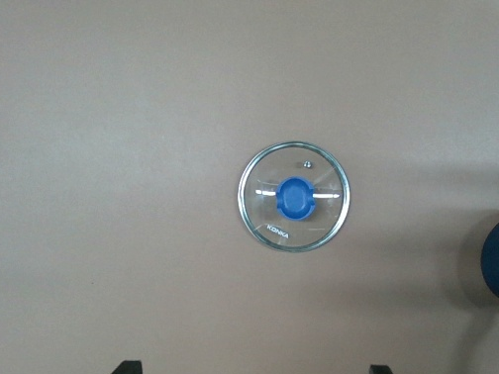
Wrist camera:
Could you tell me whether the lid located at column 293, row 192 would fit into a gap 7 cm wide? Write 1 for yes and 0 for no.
0
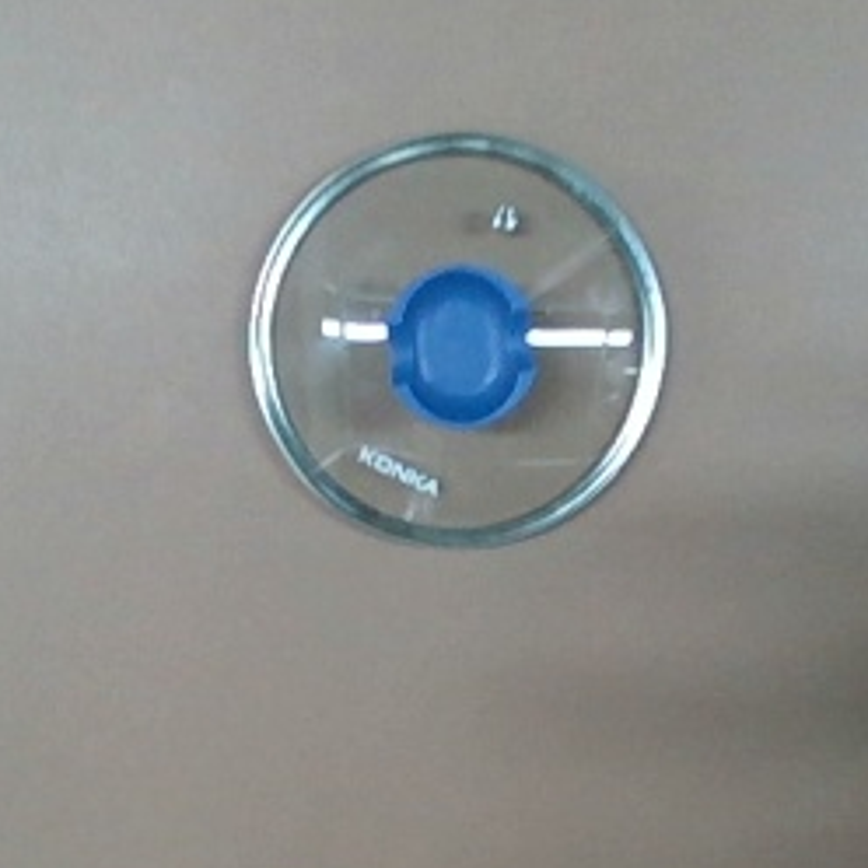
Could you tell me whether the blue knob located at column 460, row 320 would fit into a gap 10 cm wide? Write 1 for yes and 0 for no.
1
